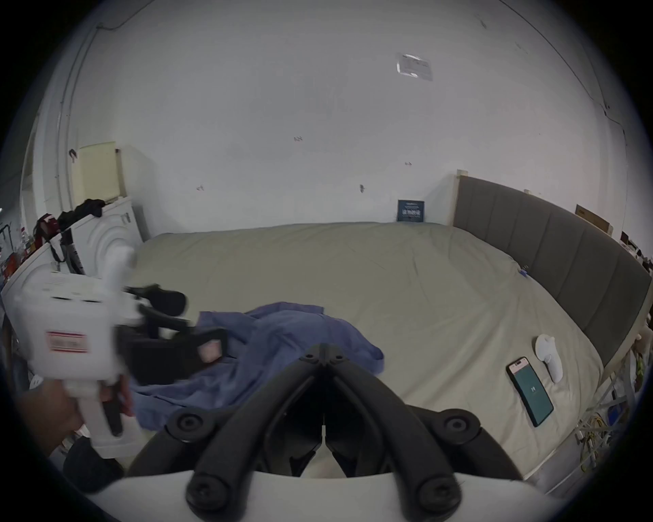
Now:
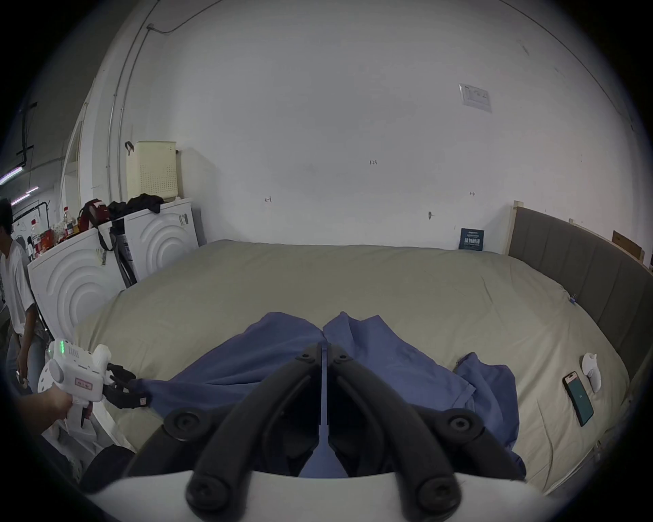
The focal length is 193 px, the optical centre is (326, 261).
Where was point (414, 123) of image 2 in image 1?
[343, 96]
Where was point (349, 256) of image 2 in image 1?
[272, 237]
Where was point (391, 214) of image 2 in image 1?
[320, 191]
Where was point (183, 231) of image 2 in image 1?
[126, 230]
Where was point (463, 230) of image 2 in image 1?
[401, 202]
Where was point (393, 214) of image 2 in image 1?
[323, 190]
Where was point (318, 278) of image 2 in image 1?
[235, 262]
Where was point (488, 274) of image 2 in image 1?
[422, 245]
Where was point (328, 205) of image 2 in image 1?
[256, 187]
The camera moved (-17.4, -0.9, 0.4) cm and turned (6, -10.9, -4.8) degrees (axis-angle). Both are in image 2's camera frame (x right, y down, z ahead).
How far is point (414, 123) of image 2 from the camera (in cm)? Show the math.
Match in image 1: (343, 96)
Lens distortion: too large to triangulate
Estimated depth: about 81.3 cm
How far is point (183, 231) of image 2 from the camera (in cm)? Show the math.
Match in image 1: (126, 230)
Lens distortion: too large to triangulate
Estimated depth: about 107.3 cm
